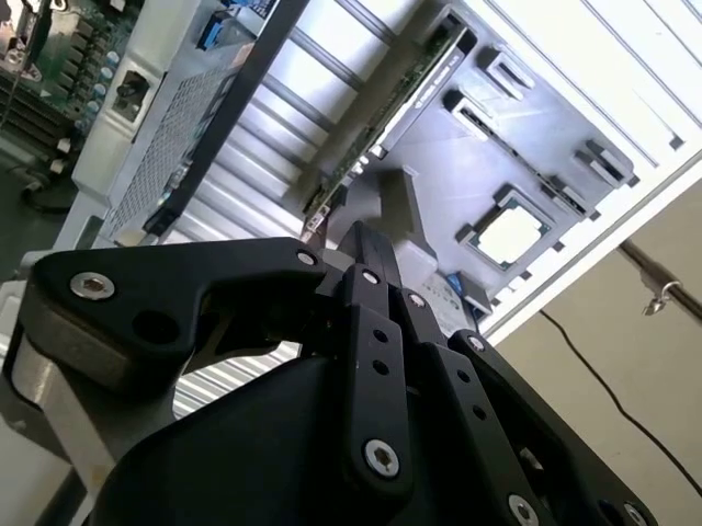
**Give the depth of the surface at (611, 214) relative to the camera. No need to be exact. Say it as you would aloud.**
three hundred seventy-eight millimetres

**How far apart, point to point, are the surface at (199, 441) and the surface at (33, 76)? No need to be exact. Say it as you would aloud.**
three hundred sixty-five millimetres

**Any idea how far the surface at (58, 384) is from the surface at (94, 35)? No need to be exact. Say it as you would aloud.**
three hundred eighteen millimetres

